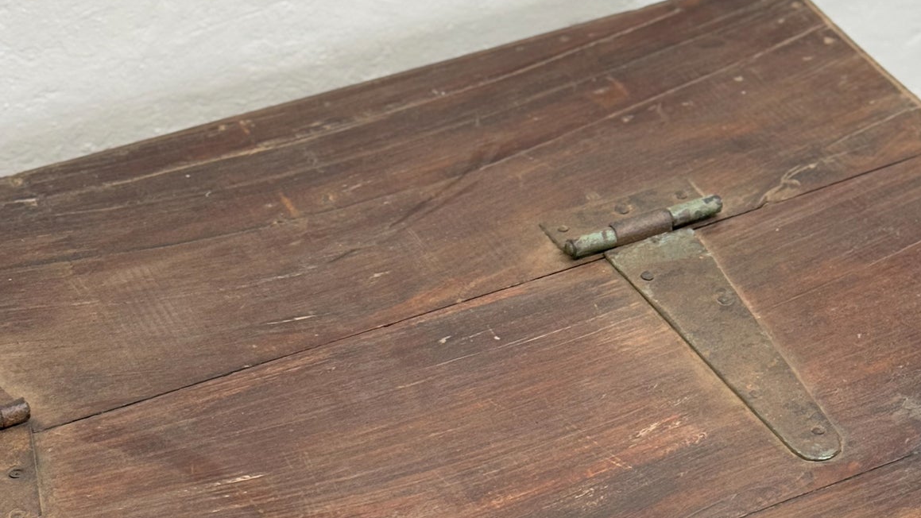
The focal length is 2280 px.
- I want to know how far the hinge pin @ (643, 226) is from the camera.
- 1.36 metres, roughly.
- From where this photo was taken, how far away is the rusty hinge @ (701, 303)?
- The rusty hinge @ (701, 303) sits about 1.32 metres away.
- Estimate how far the rusty hinge @ (701, 303) lies from the hinge pin @ (643, 226) in the physical scene.
- Approximately 0.07 metres.
- Can you tell if the surface at (873, 131) is more than 2 metres away from the camera? Answer yes or no.
- no
- How far is the surface at (454, 426) from me, looking through this camera?
- The surface at (454, 426) sits about 1.26 metres away.
- Kindly provide the distance between the surface at (454, 426) and the surface at (556, 141).
- approx 0.25 metres
